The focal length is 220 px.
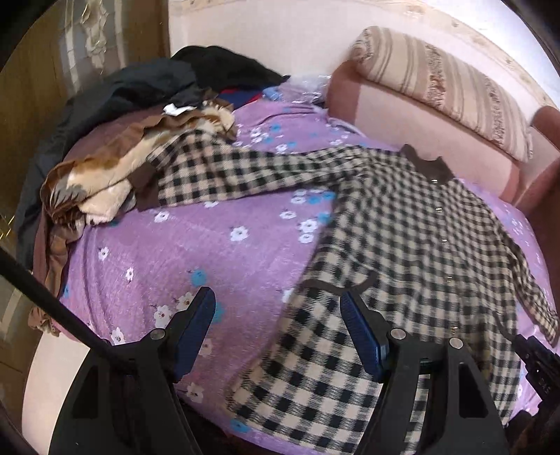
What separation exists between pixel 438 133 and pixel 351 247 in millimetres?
554

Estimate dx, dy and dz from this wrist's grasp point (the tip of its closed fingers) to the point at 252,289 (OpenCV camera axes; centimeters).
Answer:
(-3.0, 2.9, 10.8)

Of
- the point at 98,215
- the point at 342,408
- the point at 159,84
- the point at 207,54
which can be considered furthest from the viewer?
the point at 207,54

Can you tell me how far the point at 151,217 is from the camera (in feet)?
0.971

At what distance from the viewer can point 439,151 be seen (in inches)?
19.63

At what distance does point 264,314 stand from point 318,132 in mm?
487

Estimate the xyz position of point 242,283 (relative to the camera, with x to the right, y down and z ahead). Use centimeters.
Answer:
(-4.2, 5.8, 24.3)

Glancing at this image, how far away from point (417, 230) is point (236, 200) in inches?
12.28

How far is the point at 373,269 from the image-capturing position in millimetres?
260

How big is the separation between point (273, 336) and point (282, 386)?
0.051 meters

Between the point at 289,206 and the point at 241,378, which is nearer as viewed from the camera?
the point at 241,378

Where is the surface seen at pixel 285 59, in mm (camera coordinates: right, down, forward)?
(28, -755, 711)

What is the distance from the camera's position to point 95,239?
0.254 m

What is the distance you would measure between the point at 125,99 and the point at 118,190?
16.1 cm

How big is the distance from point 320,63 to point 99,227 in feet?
3.065

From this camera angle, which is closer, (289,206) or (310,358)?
(310,358)

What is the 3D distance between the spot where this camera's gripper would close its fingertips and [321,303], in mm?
97

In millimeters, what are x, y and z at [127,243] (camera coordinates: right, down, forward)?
(-223, 15, 261)

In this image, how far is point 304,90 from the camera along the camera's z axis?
0.621 metres

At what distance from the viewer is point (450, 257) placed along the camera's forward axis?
28.0 cm

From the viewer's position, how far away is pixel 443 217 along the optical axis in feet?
1.120

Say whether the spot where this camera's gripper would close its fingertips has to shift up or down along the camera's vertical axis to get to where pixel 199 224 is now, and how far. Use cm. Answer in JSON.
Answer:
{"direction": "up", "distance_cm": 4.8}

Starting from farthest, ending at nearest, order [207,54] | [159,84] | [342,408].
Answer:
[207,54], [159,84], [342,408]

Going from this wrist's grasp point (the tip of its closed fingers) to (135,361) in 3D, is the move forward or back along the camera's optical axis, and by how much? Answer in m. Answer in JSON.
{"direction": "back", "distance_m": 0.076}

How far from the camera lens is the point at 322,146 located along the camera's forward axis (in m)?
0.475

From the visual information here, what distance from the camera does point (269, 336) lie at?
206mm

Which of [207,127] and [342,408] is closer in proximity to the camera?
[342,408]
